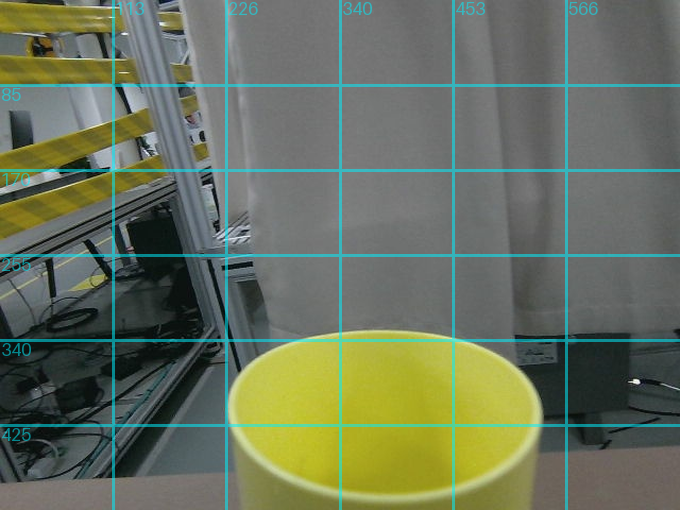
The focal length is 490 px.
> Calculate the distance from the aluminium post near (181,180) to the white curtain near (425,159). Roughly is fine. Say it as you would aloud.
Forty-one centimetres.
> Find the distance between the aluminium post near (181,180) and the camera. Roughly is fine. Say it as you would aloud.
Eighty-four centimetres.
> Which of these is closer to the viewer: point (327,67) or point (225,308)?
Point (327,67).
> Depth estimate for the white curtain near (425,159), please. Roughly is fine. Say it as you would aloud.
Seventy-eight centimetres.
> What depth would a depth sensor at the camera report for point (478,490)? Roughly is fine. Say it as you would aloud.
Ten centimetres.
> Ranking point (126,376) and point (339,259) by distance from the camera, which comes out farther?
Point (126,376).
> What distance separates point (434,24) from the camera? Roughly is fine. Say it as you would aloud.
Seventy-two centimetres.
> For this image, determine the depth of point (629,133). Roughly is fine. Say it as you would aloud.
Seventy-two centimetres.
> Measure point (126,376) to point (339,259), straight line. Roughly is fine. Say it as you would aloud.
One hundred fifty-five centimetres.
